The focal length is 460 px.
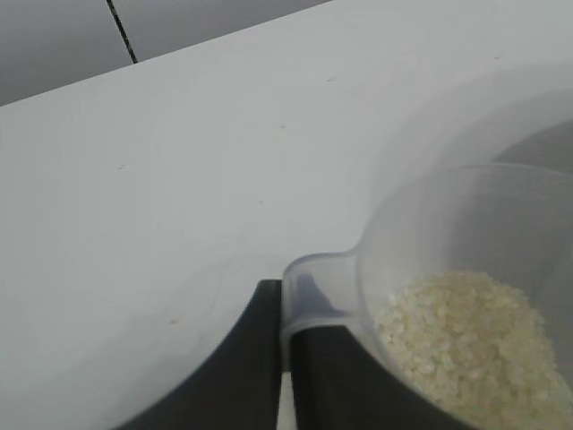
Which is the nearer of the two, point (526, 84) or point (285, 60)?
point (526, 84)

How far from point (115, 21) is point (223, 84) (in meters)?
0.141

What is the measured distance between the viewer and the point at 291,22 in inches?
15.29

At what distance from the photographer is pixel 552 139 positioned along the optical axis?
0.825ft

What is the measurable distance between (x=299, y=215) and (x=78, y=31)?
0.938 feet

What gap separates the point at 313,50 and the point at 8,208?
233 mm

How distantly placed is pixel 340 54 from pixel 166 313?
227 millimetres

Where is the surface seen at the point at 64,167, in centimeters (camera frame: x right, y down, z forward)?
(-14.7, -2.3, 29.9)

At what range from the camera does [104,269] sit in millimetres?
238

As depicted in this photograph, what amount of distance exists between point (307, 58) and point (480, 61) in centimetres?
12.0

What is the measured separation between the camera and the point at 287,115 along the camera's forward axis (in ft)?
0.996

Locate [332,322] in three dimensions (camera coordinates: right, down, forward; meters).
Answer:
(0.008, 0.025, 0.095)

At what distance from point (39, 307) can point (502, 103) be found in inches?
10.91

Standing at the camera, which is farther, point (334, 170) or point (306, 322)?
point (334, 170)

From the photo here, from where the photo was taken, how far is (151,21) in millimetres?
416

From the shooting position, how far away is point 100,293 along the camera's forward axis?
0.748 ft

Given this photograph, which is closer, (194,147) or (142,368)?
(142,368)

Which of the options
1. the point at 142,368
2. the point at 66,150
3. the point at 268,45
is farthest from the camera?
the point at 268,45

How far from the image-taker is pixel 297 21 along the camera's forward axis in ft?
1.270

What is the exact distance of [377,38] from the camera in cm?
35.1

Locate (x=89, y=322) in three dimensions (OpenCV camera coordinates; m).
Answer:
(-0.094, 0.056, 0.217)

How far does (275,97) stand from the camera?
0.319m

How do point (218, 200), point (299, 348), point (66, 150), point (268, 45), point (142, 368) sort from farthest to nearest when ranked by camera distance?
point (268, 45), point (66, 150), point (218, 200), point (142, 368), point (299, 348)
